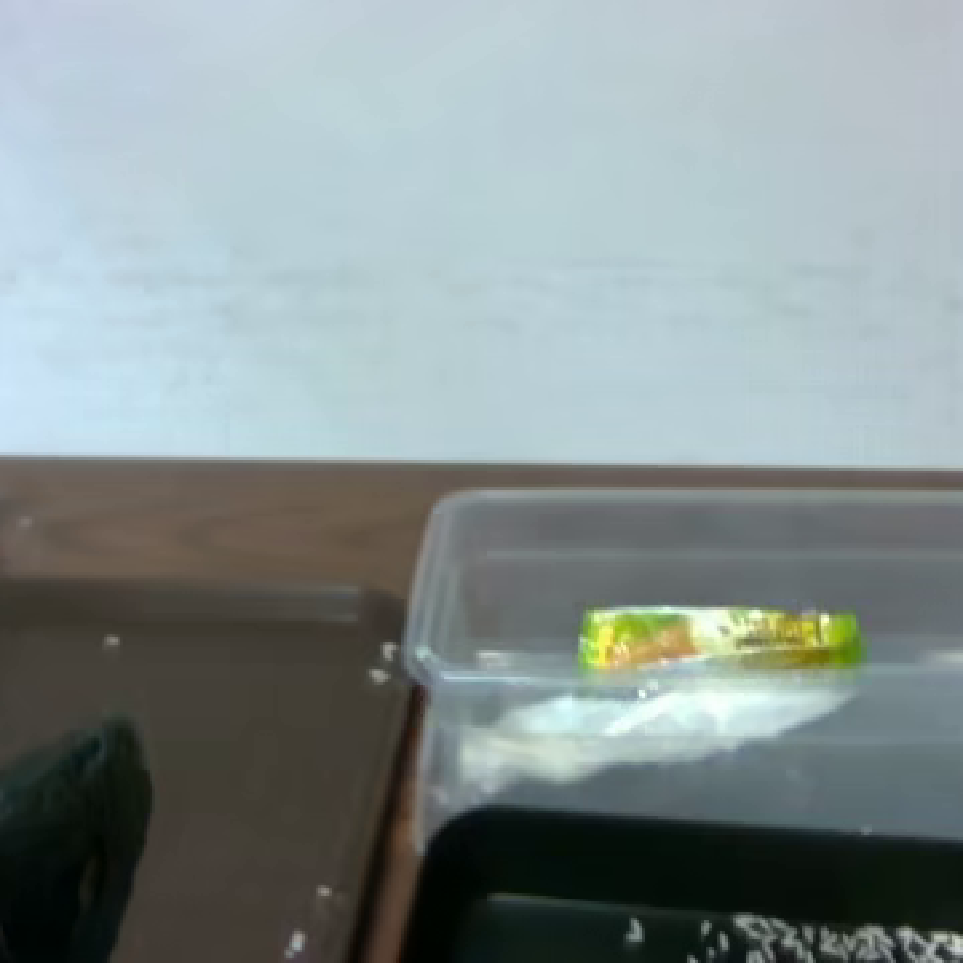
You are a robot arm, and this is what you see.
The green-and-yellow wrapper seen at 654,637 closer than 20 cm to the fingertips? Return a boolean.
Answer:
false
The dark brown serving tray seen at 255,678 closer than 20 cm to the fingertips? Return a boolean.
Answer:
false
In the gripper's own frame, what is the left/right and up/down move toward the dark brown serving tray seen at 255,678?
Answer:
left by 16.1 cm and down by 20.8 cm
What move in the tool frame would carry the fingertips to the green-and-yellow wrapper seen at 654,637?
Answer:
right by 4.1 cm, down by 17.2 cm and forward by 27.6 cm
